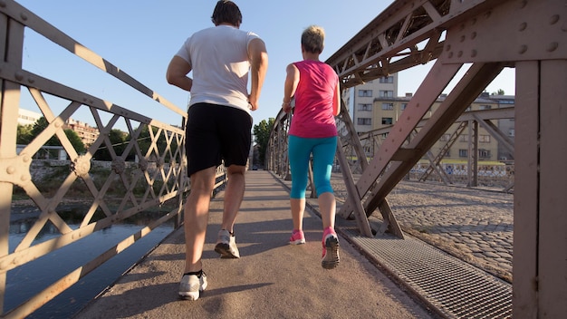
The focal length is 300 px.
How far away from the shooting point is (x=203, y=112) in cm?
190

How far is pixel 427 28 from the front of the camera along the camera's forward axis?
8.13 ft

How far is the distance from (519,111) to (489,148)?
57.5m

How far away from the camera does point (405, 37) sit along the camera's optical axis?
117 inches

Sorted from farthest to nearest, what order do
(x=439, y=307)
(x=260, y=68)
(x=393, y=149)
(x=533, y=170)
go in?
(x=393, y=149) → (x=260, y=68) → (x=439, y=307) → (x=533, y=170)

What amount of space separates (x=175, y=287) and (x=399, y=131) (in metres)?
2.21

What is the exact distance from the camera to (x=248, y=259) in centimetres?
245

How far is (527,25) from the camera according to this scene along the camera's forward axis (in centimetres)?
145

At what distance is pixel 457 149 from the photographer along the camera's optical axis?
162 ft

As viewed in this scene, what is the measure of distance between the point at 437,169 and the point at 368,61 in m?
12.0

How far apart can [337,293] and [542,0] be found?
1.86 metres

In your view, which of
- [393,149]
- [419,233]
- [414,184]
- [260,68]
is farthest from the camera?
[414,184]

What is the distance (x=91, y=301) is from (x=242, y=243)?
1.44 m

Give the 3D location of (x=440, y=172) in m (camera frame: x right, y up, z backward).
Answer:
(7.36, -0.62, -13.98)

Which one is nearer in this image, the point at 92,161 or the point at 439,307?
the point at 439,307

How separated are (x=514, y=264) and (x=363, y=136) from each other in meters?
19.5

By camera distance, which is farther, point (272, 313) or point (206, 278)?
point (206, 278)

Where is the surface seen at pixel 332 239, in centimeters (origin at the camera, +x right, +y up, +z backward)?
(34, -55, -207)

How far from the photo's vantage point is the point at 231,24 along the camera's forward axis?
2.21 metres

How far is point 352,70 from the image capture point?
4043mm

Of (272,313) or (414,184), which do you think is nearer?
(272,313)

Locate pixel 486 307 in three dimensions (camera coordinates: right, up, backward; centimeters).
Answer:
(121, -88, -177)

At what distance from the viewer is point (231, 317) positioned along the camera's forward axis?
1561 mm
